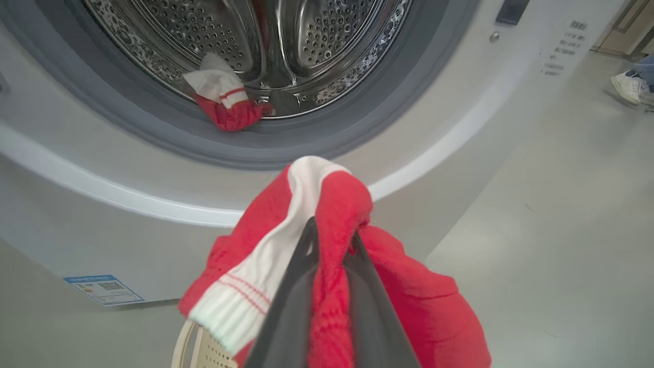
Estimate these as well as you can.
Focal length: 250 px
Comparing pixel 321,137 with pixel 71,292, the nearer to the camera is pixel 321,137.
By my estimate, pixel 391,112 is 23.6 cm from the camera.
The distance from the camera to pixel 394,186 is 29.2 cm.
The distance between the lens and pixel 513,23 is 18.6 cm.
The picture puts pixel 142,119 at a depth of 20.8 cm.
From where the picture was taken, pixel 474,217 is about 76.6 cm away.
